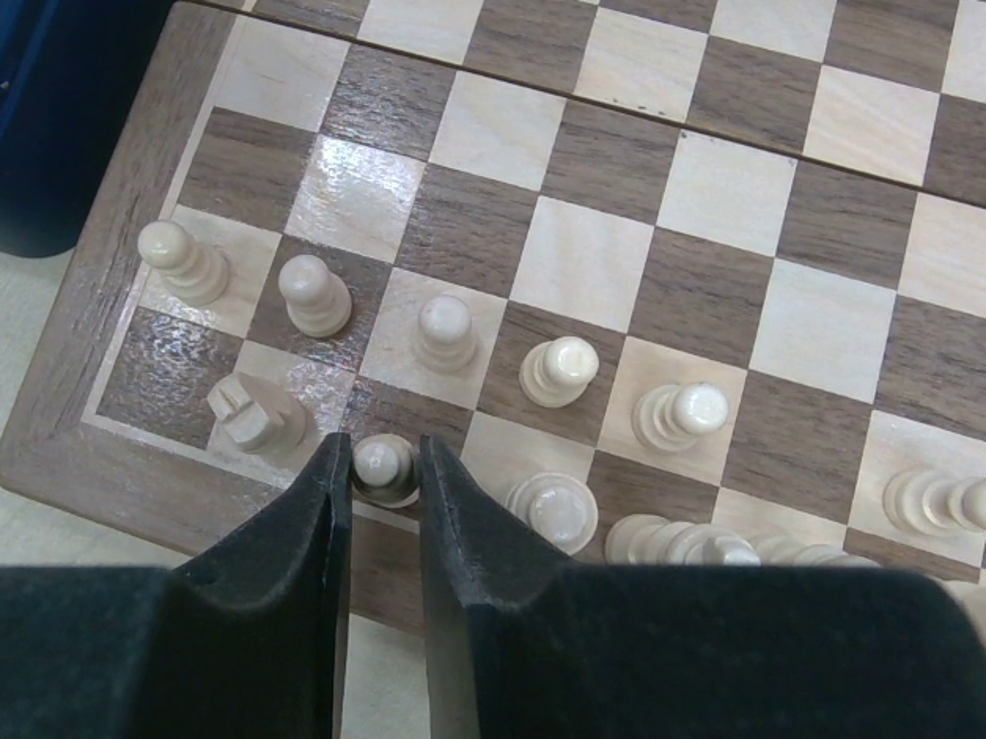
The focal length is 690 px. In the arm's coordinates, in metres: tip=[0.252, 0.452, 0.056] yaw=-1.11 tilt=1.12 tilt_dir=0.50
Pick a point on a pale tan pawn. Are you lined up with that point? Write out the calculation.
Pale tan pawn: at (187, 261)
Where the gripper would land if it went straight down: (385, 448)
Offset right in the image ≈ -0.046 m
Offset up in the image ≈ 0.043 m
Image right, in the arm's axes = (cos(yaw), sin(yaw)) = (cos(-1.11), sin(-1.11)) = (0.445, -0.896)
Image up, in the arm's axes = (-sin(yaw), cos(yaw)) = (0.896, 0.445)
Move = offset right × image right + offset up × image up = -0.046 × (0.445, -0.896) + 0.043 × (0.896, 0.445) = (0.018, 0.060) m
Target = tip + move = (0.252, 0.452) + (0.018, 0.060) = (0.270, 0.512) m
Length of the move = √(0.018² + 0.060²) = 0.063 m
Lined up (within 0.02 m)? 0.063 ≥ 0.02, so no
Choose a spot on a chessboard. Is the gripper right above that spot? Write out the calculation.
Chessboard: at (757, 272)
Where the gripper would land if it went straight down: (385, 448)
Offset right in the image ≈ 0.092 m
Offset up in the image ≈ 0.046 m
Image right, in the arm's axes = (cos(yaw), sin(yaw)) = (cos(-1.11), sin(-1.11)) = (0.445, -0.896)
Image up, in the arm's axes = (-sin(yaw), cos(yaw)) = (0.896, 0.445)
Move = offset right × image right + offset up × image up = 0.092 × (0.445, -0.896) + 0.046 × (0.896, 0.445) = (0.082, -0.062) m
Target = tip + move = (0.252, 0.452) + (0.082, -0.062) = (0.334, 0.390) m
Length of the move = √(0.082² + (-0.062)²) = 0.103 m
Lined up (within 0.02 m)? 0.103 ≥ 0.02, so no
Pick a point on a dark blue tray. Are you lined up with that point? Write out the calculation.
Dark blue tray: at (7, 68)
Where the gripper would land if it went straight down: (385, 448)
Offset right in the image ≈ -0.088 m
Offset up in the image ≈ 0.087 m
Image right, in the arm's axes = (cos(yaw), sin(yaw)) = (cos(-1.11), sin(-1.11)) = (0.445, -0.896)
Image up, in the arm's axes = (-sin(yaw), cos(yaw)) = (0.896, 0.445)
Move = offset right × image right + offset up × image up = -0.088 × (0.445, -0.896) + 0.087 × (0.896, 0.445) = (0.039, 0.118) m
Target = tip + move = (0.252, 0.452) + (0.039, 0.118) = (0.291, 0.570) m
Length of the move = √(0.039² + 0.118²) = 0.124 m
Lined up (within 0.02 m)? 0.124 ≥ 0.02, so no
